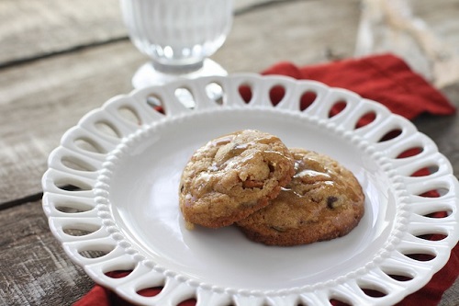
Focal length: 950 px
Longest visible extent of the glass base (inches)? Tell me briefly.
Approximately 2.7 inches.
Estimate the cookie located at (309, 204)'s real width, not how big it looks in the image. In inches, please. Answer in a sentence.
It's about 2.6 inches across.
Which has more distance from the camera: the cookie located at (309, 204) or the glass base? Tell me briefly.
Farther: the glass base
